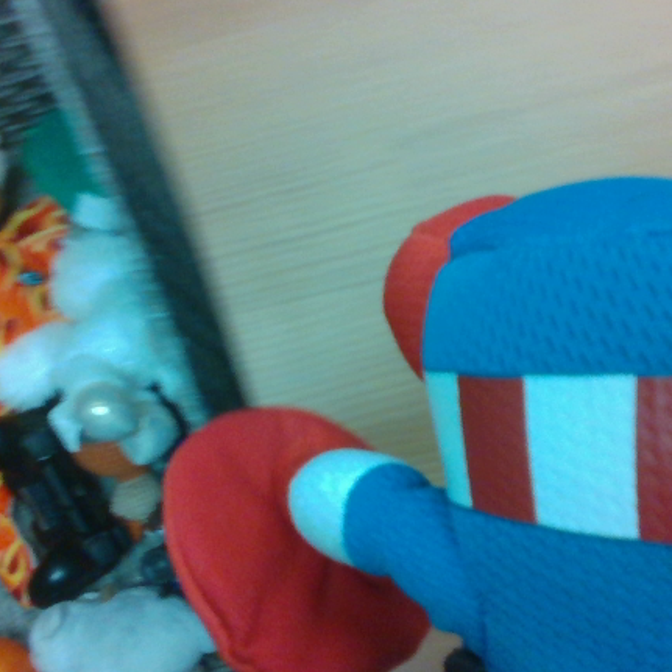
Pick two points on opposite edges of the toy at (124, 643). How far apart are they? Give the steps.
Real size ≈ 13.2 cm
Endpoints: (32, 629), (201, 655)
Size in pixels = √((201 − 32)² + (655 − 629)²) = 171 px
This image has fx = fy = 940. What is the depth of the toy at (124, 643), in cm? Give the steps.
Depth = focal length × real size ÷ size in pixels = 940 × 13.2 ÷ 171 = 72.6 cm
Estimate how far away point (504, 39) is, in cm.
31.5
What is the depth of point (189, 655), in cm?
69.2
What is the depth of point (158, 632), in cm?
69.0
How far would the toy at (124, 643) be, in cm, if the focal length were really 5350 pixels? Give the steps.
Depth = focal length × real size ÷ size in pixels = 5350 × 13.2 ÷ 171 = 413.0 cm
